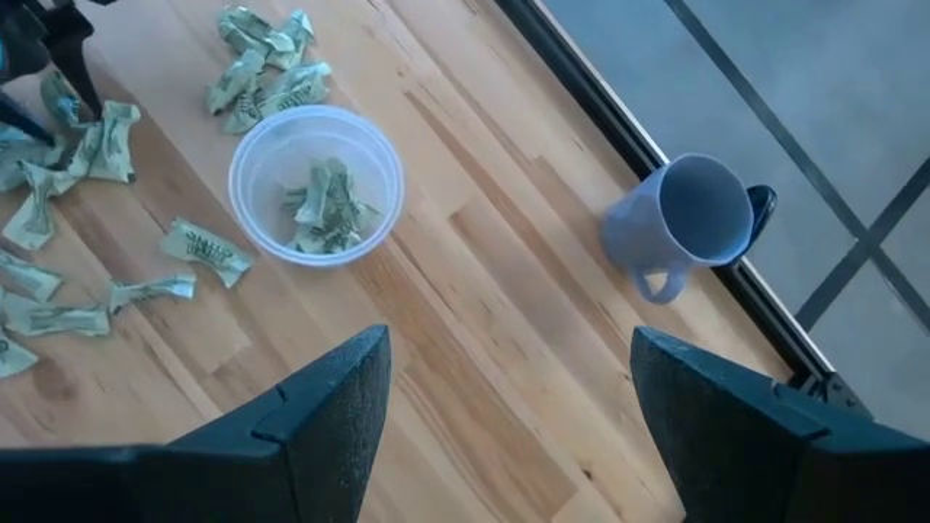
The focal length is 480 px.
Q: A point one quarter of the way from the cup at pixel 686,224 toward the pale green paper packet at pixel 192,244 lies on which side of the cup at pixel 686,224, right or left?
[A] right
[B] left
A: [B] left
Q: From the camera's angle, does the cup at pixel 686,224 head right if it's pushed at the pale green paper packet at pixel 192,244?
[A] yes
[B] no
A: [B] no
